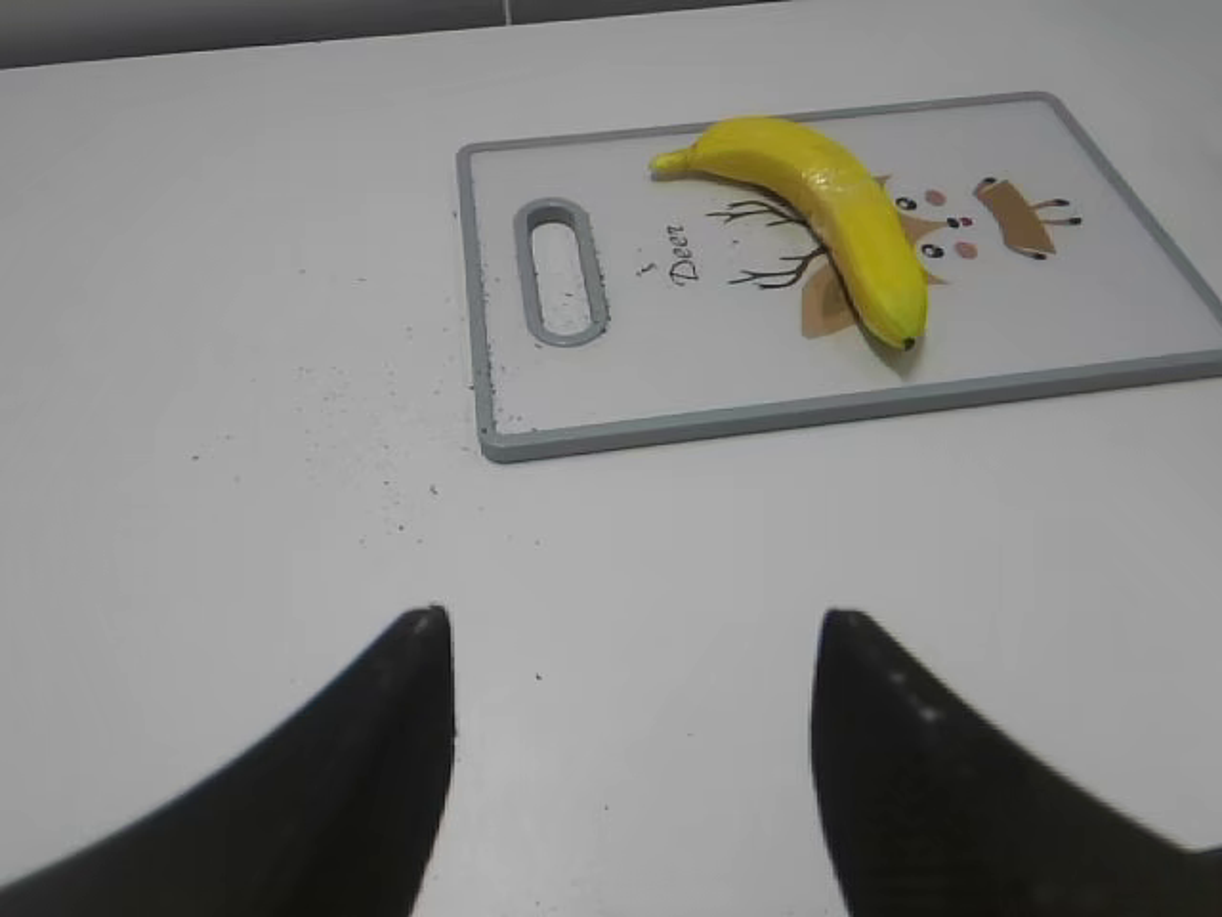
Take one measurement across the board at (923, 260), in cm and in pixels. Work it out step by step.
Physical size ≈ 35.4 cm
Edges: (468, 305), (1169, 237)
Size in pixels = sqrt((1169 - 468)^2 + (305 - 237)^2) = 704 px
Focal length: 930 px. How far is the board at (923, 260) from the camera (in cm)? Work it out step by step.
Distance from the camera = focal length * physical size / size in pixels = 930 * 35.4 / 704 = 46.8 cm
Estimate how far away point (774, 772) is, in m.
0.322
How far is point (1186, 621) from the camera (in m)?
0.353
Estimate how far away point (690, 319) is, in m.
0.451
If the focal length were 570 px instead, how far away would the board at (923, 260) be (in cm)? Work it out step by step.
Distance from the camera = focal length * physical size / size in pixels = 570 * 35.4 / 704 = 28.7 cm
